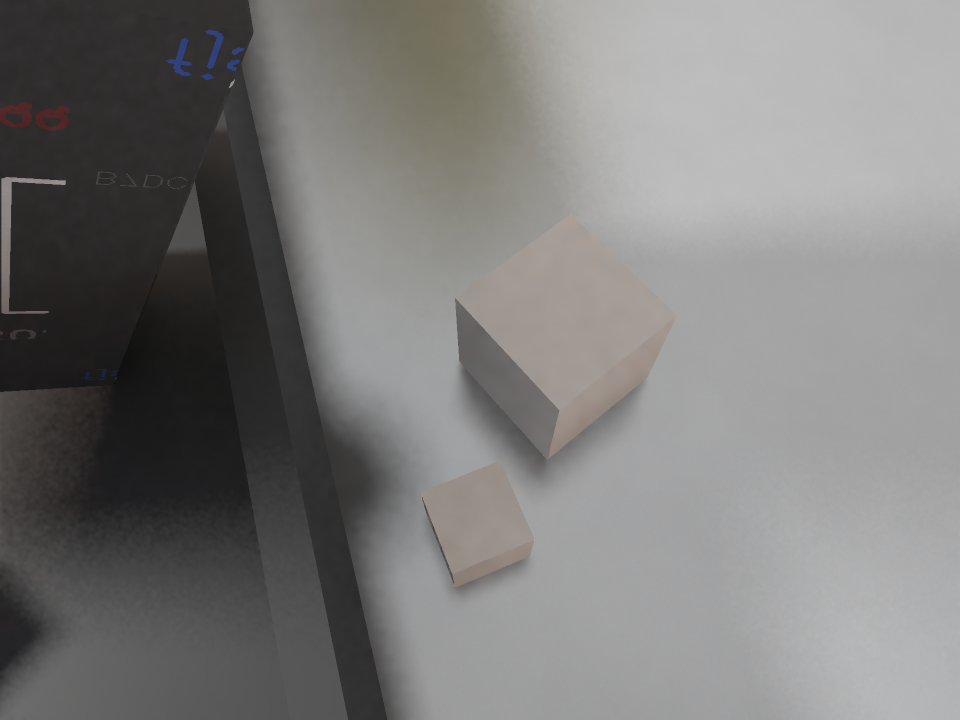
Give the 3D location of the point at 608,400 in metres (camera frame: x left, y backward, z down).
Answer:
(-0.043, -0.264, 0.013)

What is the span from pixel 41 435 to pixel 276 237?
10.4 cm

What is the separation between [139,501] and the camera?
0.853ft

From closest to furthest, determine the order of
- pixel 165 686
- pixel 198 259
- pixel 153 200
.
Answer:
pixel 153 200
pixel 165 686
pixel 198 259

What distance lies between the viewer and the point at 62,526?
257mm

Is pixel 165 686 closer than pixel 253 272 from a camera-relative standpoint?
No

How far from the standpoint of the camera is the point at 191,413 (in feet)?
0.894

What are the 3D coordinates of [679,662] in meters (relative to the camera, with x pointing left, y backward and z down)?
(-0.061, -0.242, 0.092)

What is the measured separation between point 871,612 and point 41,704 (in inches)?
9.94

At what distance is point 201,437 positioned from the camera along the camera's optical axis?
269 mm

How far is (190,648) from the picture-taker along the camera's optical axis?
0.792ft

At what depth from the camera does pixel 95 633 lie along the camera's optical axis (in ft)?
0.798

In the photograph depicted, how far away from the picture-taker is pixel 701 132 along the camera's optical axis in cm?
32.5

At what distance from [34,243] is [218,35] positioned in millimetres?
78

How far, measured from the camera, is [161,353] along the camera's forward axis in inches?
11.10

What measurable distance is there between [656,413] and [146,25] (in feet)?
0.668

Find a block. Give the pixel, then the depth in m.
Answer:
[478,523], 0.234 m
